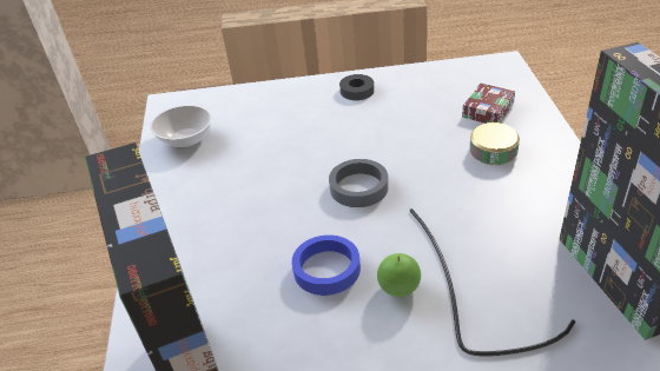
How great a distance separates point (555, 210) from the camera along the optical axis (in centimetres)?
98.8

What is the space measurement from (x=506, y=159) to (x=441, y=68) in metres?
0.344

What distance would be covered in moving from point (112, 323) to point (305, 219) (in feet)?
1.046

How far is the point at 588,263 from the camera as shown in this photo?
87.2 centimetres

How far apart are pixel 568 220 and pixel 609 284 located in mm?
111

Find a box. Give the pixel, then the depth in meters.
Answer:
(488, 104), 1.183 meters

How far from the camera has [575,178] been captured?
2.801ft

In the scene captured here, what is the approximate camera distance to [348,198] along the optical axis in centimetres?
102.6

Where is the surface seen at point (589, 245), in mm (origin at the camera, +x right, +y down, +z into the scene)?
(362, 83, 858)

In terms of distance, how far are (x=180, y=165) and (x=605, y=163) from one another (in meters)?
0.717

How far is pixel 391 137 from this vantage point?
1175 mm

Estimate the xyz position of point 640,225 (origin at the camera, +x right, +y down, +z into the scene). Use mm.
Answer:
(375, 48, 740)

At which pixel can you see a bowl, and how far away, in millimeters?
(182,125), 1243 millimeters

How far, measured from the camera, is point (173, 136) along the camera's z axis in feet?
4.024

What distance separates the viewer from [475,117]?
1188 mm

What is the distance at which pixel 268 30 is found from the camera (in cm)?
255.4
